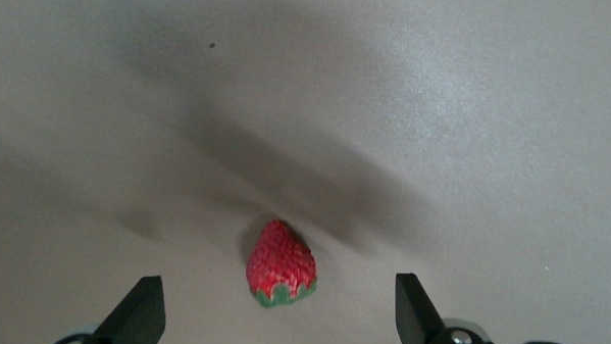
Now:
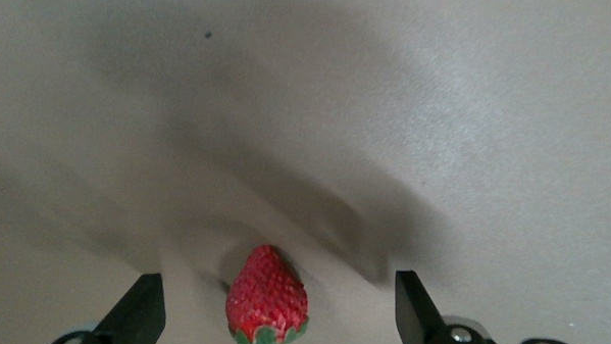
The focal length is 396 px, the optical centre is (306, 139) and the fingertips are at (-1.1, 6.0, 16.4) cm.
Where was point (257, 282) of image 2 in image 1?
[270, 249]
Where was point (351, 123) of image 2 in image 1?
[339, 109]
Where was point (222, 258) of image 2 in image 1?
[240, 233]
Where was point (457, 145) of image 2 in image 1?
[431, 120]
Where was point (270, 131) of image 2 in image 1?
[271, 121]
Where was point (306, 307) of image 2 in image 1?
[314, 268]
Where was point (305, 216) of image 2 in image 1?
[308, 195]
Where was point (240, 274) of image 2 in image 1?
[256, 244]
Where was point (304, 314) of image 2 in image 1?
[313, 274]
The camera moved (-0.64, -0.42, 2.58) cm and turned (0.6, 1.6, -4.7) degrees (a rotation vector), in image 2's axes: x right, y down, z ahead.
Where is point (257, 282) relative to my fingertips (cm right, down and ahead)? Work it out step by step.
Match in image 1: (270, 249)
Lens distortion: small
Without the rotation = (270, 249) rotated by (-0.6, -1.6, 4.7) degrees = (250, 250)
Disparity in y = 250 - 282 = -32 px
Pixels from centre = 250 - 139 = 111 px
Depth = (focal length * move down - pixels from centre * move ahead) / disparity = (396 * (-0.42) - 111 * 2.58) / (-32) = (-166.32 - 286.38) / (-32) = -452.7 / (-32) = 14.1 cm
Right of the camera = (x - centre x) * depth / focal length = (257 - 306) * 14.1 / 396 = -1.7 cm
Down from the camera = (y - centre y) * depth / focal length = (282 - 139) * 14.1 / 396 = 5.1 cm
From the fingertips = (right, down, depth) - fingertips = (-1.7, 5.1, 14.1) - (-1.1, 6.0, 16.4) = (-0.6, -0.9, -2.3) cm
Is that point where the fingertips would close? maybe
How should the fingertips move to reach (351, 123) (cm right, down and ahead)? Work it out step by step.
Match in image 1: (339, 109)
Lens distortion: small
Without the rotation = (339, 109) rotated by (-0.6, -1.6, 4.7) degrees = (330, 116)
Disparity in x = 330 - 351 = -21 px
Pixels from centre = 330 - 306 = 24 px
Depth = (focal length * move right - pixels from centre * move ahead) / disparity = (396 * (-0.64) - 24 * 2.58) / (-21) = (-253.44 - 61.92) / (-21) = -315.36 / (-21) = 15.0 cm
Right of the camera = (x - centre x) * depth / focal length = (351 - 306) * 15.0 / 396 = 1.7 cm
Down from the camera = (y - centre y) * depth / focal length = (123 - 139) * 15.0 / 396 = -0.6 cm
From the fingertips = (right, down, depth) - fingertips = (1.7, -0.6, 15.0) - (-1.1, 6.0, 16.4) = (2.8, -6.6, -1.4) cm
Is that point where the fingertips would close? no
